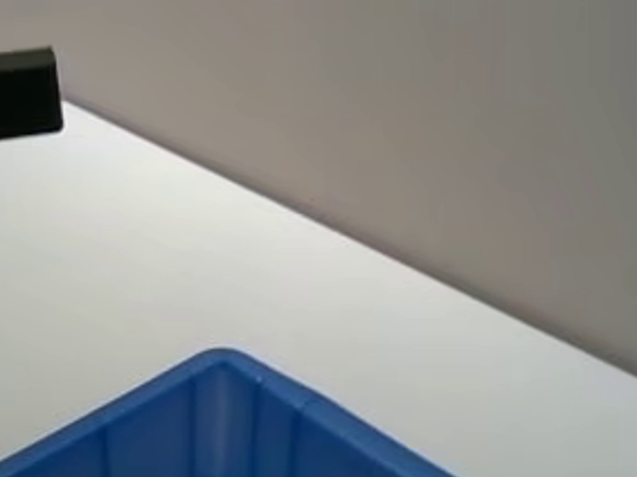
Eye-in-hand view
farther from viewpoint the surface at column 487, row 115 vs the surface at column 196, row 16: the surface at column 196, row 16
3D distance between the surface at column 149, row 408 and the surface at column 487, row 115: 0.286 metres
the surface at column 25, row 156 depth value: 0.674 metres
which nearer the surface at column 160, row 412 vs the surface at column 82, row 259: the surface at column 160, row 412
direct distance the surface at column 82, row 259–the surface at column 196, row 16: 0.206 metres
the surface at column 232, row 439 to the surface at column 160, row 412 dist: 0.044 metres
